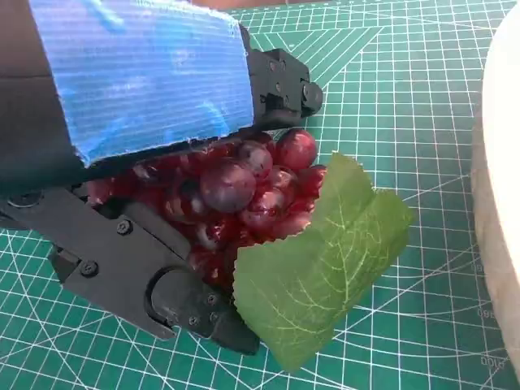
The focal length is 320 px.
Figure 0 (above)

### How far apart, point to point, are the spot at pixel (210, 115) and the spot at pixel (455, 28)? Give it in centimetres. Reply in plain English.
~22.6 cm

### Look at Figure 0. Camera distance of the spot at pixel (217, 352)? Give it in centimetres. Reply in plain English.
12.4 cm, roughly.

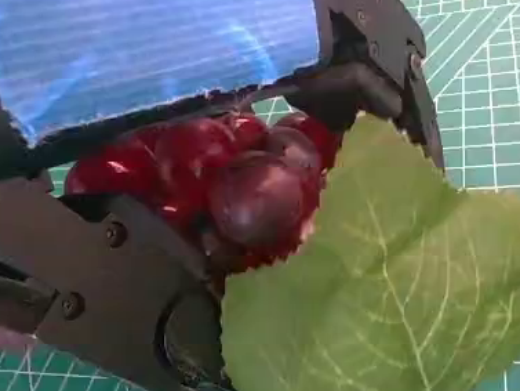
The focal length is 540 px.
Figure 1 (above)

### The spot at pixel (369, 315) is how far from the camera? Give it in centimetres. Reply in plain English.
The depth is 7.8 cm.

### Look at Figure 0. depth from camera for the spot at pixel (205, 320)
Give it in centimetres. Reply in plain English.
The spot at pixel (205, 320) sits about 8.7 cm away.

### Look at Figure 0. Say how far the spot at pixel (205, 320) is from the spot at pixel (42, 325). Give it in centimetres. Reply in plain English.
Roughly 10.4 cm.

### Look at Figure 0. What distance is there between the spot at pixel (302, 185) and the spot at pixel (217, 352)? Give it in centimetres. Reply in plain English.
Estimated: 7.4 cm.

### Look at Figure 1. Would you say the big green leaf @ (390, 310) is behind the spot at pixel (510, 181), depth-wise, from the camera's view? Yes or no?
no

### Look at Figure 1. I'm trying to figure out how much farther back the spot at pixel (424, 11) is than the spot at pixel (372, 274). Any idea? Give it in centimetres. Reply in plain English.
The gap is 16.9 cm.

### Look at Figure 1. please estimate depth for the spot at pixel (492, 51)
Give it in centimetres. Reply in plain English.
I'd say 21.1 cm.

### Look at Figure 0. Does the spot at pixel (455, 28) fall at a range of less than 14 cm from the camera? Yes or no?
no

